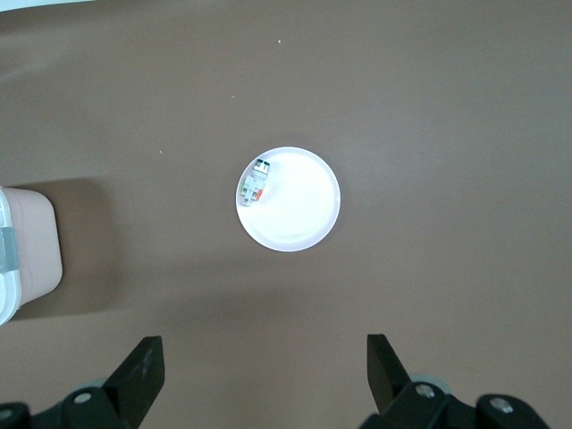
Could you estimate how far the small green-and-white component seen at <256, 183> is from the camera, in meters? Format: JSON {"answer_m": 0.596}
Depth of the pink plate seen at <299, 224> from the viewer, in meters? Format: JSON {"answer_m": 0.627}
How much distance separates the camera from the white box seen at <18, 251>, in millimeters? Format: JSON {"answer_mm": 532}
